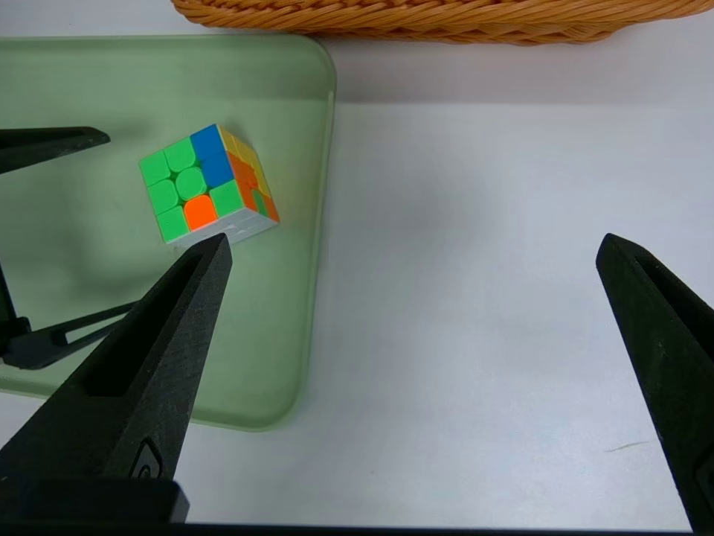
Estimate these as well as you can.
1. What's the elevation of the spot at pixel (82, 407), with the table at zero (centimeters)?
It's 25.0 cm up.
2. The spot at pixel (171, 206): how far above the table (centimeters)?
It's 5.9 cm up.
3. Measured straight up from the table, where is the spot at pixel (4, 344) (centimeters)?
It's 10.7 cm up.
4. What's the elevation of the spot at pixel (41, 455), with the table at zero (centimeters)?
It's 25.8 cm up.
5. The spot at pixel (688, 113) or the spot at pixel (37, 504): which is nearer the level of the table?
The spot at pixel (688, 113) is lower.
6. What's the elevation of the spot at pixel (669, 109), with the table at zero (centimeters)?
Its height is 0.0 cm.
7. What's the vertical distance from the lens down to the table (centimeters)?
The camera is at 31.3 cm.
